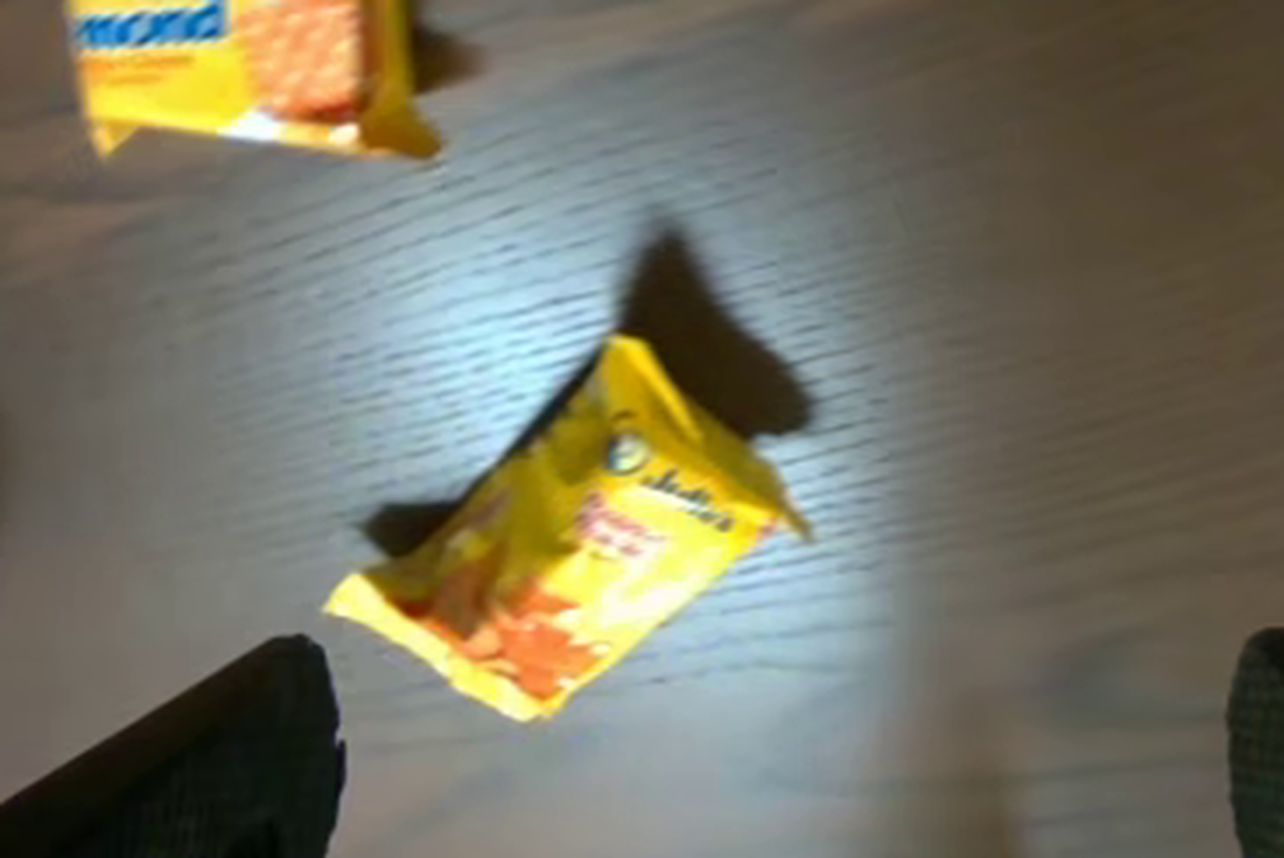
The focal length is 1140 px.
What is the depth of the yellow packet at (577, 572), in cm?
26.9
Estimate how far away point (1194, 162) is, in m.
0.239
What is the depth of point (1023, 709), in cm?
31.8
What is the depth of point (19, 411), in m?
0.273
